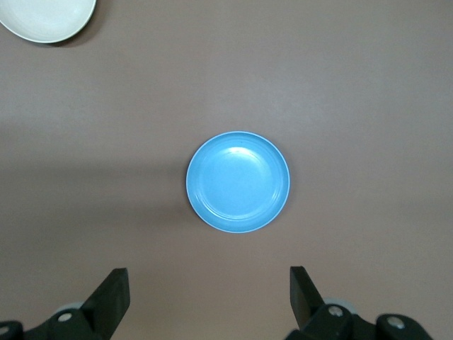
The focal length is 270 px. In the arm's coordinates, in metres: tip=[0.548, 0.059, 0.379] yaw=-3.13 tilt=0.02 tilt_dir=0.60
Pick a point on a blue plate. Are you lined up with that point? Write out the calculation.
Blue plate: pixel (238, 173)
Going straight down, the gripper lands at: (224, 177)
Offset right in the image ≈ 0.027 m
Offset up in the image ≈ 0.008 m
Image right, in the arm's axes = (cos(yaw), sin(yaw)) = (cos(-3.13), sin(-3.13)) = (-1.000, -0.012)
Image up, in the arm's axes = (-sin(yaw), cos(yaw)) = (0.012, -1.000)
Move = offset right * image right + offset up * image up = 0.027 * (-1.000, -0.012) + 0.008 * (0.012, -1.000) = (-0.027, -0.008) m
New position = tip + move = (0.548, 0.059) + (-0.027, -0.008) = (0.521, 0.051) m
Distance to move = sqrt((-0.027)^2 + (-0.008)^2) = 0.028 m
Lined up (within 0.02 m)? 0.028 >= 0.02, so no
